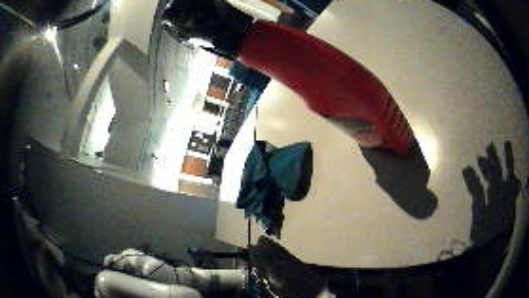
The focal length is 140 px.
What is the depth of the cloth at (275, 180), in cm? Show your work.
True span ≈ 23.0 cm
Edge pixels: (265, 227), (283, 148)
Apparent span = √((283 − 265)² + (227 − 148)²) = 81 px
Depth = focal length × true span / apparent span = 140 × 23.0 / 81 = 39.8 cm
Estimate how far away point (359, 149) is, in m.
0.225
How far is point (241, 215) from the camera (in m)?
0.669
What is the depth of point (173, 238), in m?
1.787
